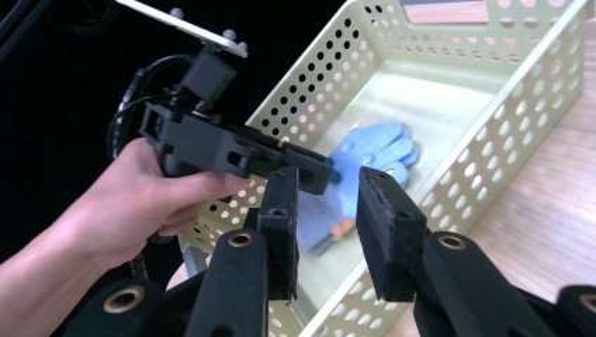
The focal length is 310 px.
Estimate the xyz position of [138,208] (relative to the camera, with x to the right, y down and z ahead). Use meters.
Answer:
(-0.103, 0.026, 0.197)

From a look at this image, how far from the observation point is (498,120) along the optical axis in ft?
0.532

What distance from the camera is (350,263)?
24.6cm

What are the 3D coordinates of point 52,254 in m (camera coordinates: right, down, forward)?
(-0.154, 0.055, 0.191)

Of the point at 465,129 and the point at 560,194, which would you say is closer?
the point at 560,194

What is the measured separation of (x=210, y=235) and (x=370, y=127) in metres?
0.189

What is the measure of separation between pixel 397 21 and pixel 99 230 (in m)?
0.303

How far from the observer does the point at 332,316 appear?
15.7 centimetres

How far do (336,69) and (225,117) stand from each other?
14.4 cm

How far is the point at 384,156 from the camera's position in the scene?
262mm

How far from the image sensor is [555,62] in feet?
0.561

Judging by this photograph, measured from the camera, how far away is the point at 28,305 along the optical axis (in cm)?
19.2

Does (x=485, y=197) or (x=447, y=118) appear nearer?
(x=485, y=197)

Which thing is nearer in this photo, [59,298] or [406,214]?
[406,214]

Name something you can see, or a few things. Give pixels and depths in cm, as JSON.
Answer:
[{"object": "basket", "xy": [492, 127], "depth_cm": 16.2}, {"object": "glove", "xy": [373, 150], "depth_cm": 27.4}]

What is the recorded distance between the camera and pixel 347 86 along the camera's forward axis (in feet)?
1.135

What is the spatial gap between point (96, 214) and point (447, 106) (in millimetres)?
283

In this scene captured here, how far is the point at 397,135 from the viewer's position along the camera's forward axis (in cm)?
26.9
